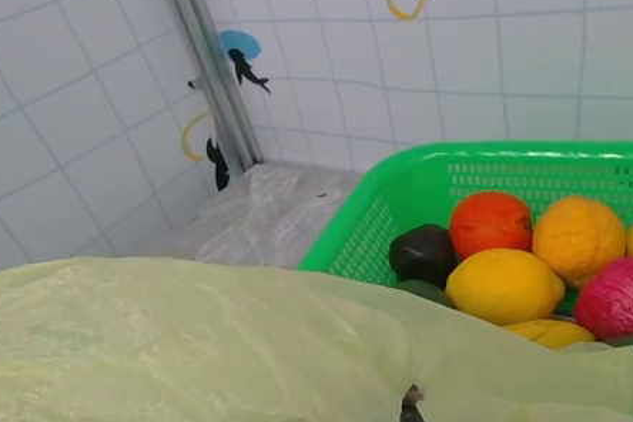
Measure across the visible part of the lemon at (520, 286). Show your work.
True span: about 8.8 cm
Edge pixels: (446, 286), (563, 286)
Span in the image = 563 - 446 = 117 px
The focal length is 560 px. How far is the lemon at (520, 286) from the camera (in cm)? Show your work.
Depth = focal length * true span / span in the image = 560 * 8.8 / 117 = 42.1 cm
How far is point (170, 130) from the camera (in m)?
0.755
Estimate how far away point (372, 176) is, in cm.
51.1
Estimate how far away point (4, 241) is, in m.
0.606
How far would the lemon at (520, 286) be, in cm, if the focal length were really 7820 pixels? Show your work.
Depth = focal length * true span / span in the image = 7820 * 8.8 / 117 = 588.2 cm
